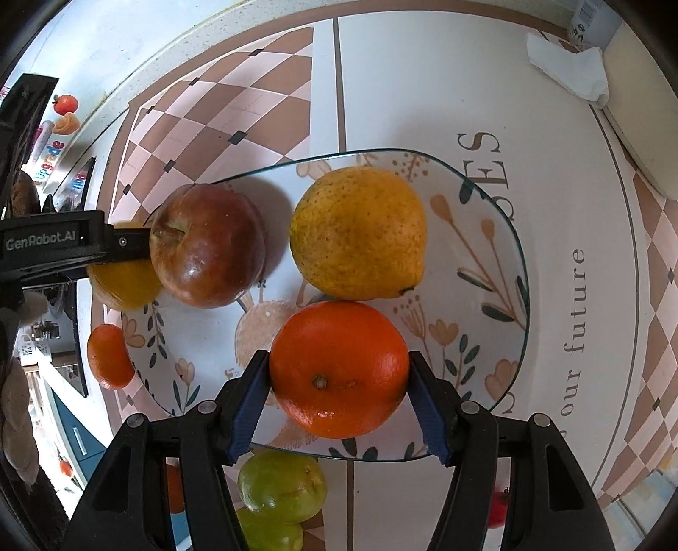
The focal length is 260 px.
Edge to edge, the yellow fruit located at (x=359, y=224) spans 2 inches.
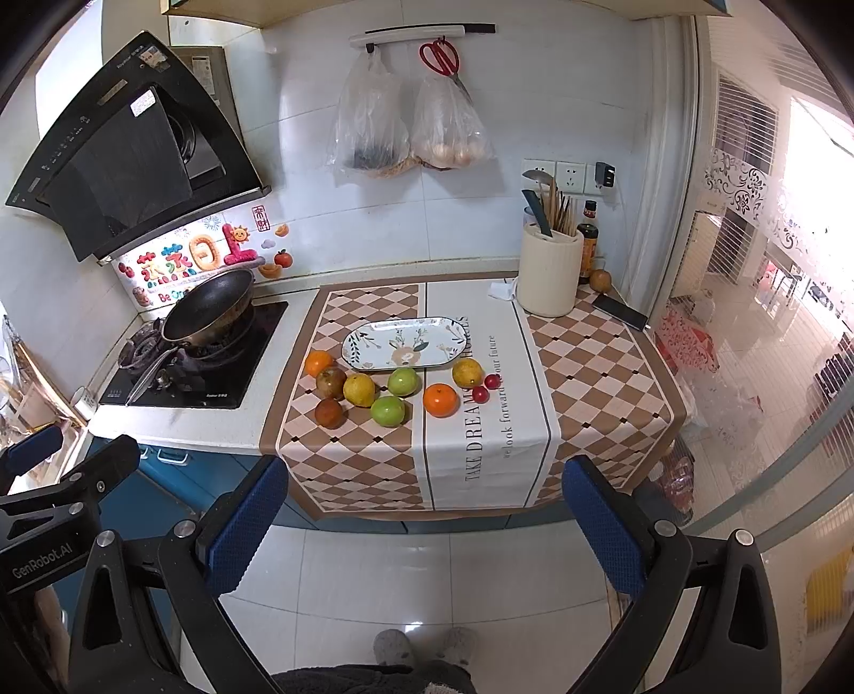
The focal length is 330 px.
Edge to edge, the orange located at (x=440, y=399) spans 3 inches.
